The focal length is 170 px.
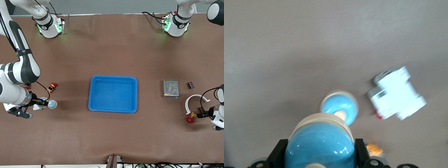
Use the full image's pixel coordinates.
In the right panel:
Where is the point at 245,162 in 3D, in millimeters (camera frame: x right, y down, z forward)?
(-181, 157, 337)

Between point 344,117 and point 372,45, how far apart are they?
0.128 metres

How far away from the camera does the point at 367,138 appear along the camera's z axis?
32.4cm

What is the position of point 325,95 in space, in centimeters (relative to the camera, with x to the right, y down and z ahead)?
(-2.0, 2.1, 30.6)

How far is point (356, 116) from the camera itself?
31.5cm

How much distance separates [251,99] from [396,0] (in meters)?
0.301

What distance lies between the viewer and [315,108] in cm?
31.2

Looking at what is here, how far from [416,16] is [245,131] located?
0.366 meters

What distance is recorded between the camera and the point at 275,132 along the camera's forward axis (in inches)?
12.73

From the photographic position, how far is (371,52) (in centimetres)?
28.9

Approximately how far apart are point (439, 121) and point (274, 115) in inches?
11.99

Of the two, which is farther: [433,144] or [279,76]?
[433,144]

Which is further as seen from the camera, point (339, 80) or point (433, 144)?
point (433, 144)

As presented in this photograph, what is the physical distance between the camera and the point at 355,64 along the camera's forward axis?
294 mm

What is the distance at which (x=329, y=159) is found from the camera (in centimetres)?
12.0

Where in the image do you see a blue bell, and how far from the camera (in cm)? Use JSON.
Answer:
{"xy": [321, 154], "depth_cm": 12.0}

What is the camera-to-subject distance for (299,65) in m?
0.295

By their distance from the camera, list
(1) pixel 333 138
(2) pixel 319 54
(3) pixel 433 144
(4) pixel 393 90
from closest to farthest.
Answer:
(1) pixel 333 138 → (4) pixel 393 90 → (2) pixel 319 54 → (3) pixel 433 144
